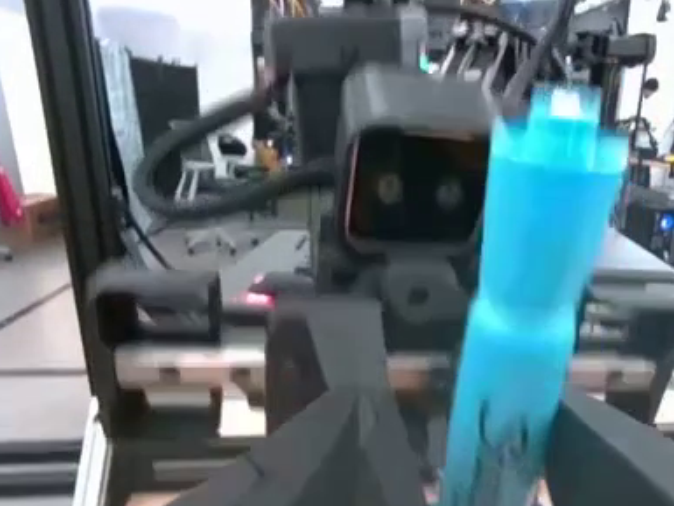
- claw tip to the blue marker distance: 5.3 centimetres
